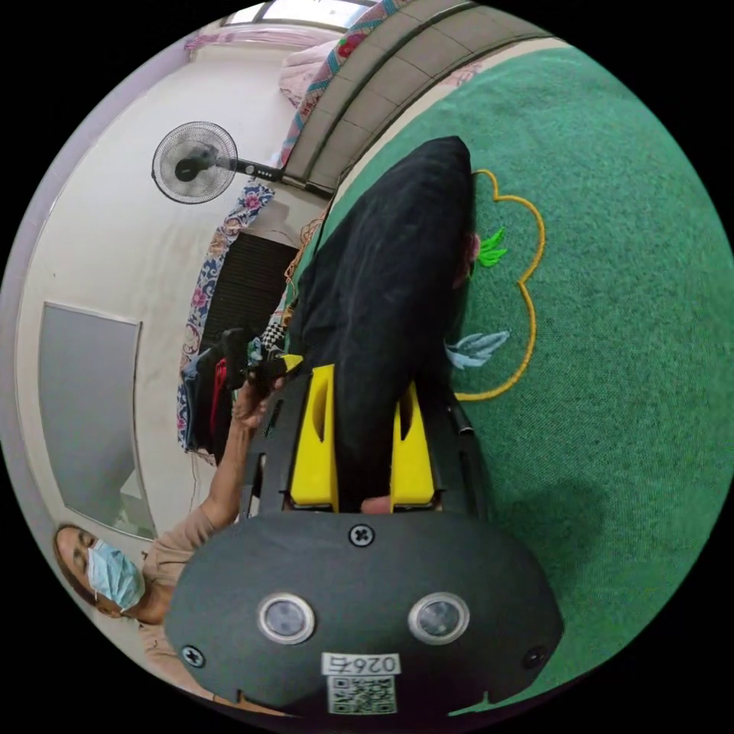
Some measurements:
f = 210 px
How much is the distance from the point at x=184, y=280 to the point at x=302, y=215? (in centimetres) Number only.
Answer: 91.7
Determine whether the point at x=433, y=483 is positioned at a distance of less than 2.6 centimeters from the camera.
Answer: No
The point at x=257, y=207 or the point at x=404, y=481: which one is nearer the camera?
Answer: point at x=404, y=481
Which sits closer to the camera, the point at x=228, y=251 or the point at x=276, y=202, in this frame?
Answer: point at x=228, y=251
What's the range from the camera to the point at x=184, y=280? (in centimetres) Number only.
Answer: 95.4
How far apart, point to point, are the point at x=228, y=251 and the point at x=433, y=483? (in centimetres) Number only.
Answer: 146.2
